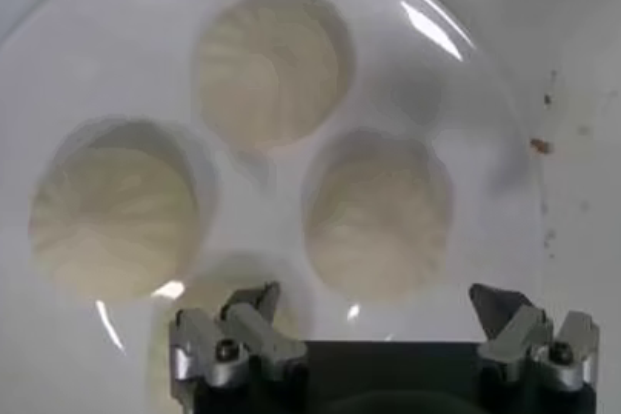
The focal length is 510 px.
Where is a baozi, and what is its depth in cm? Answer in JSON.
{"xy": [378, 214], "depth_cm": 29.3}
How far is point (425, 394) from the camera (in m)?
0.14
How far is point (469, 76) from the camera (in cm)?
29.2
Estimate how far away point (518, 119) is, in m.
0.30
